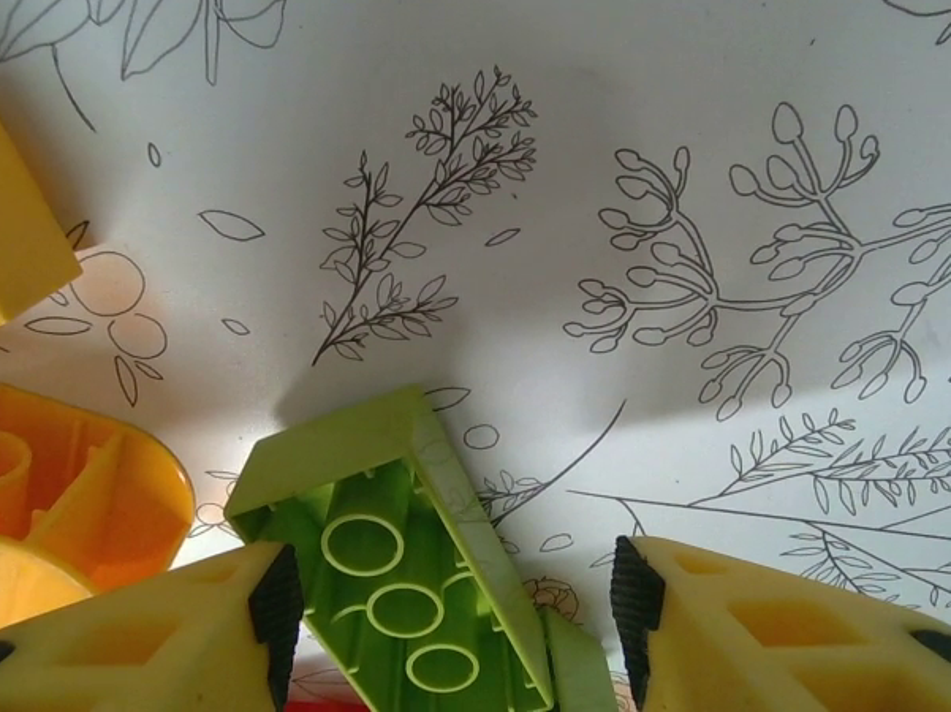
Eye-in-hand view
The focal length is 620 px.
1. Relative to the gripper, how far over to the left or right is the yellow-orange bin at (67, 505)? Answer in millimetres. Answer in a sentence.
To line the gripper up with the yellow-orange bin at (67, 505), it needs to move 61 millimetres left.
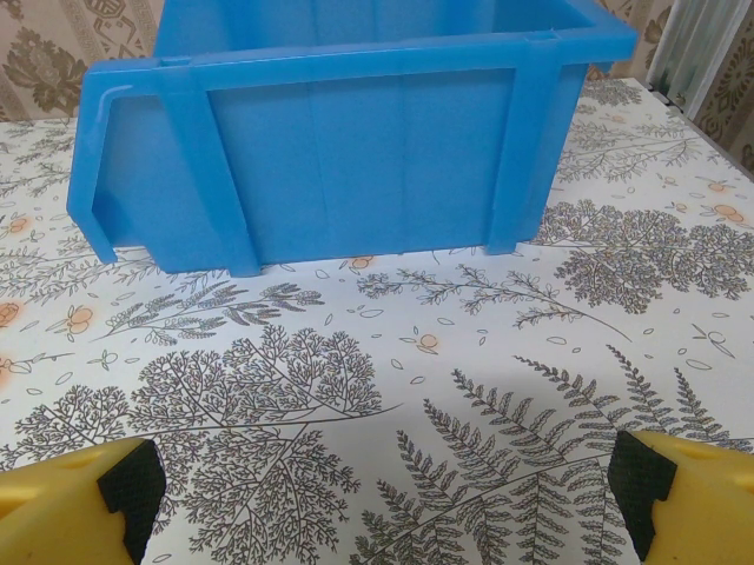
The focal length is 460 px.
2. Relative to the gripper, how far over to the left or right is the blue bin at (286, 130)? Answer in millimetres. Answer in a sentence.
To line the gripper up with the blue bin at (286, 130), it needs to move 39 millimetres left.
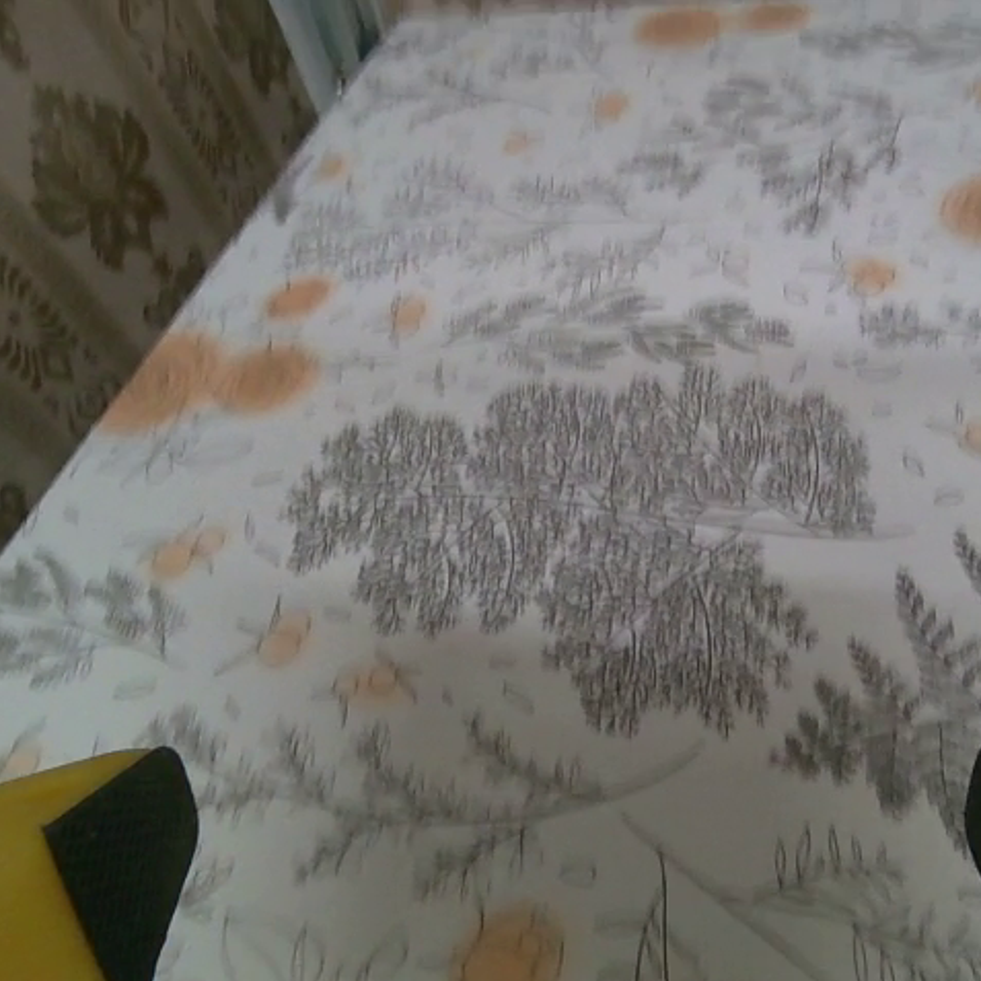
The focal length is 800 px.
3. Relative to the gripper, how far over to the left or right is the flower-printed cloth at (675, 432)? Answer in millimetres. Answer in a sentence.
To line the gripper up with the flower-printed cloth at (675, 432), it needs to move 28 millimetres right.
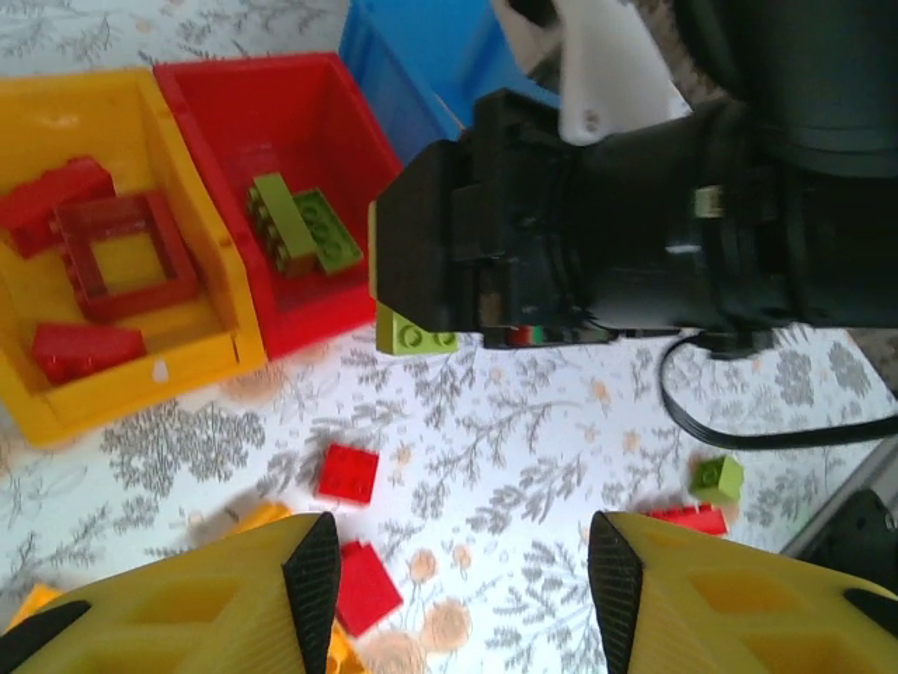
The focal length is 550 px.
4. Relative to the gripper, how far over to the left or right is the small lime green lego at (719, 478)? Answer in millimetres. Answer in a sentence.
To line the gripper up with the small lime green lego at (719, 478), it needs to move 202 millimetres right.
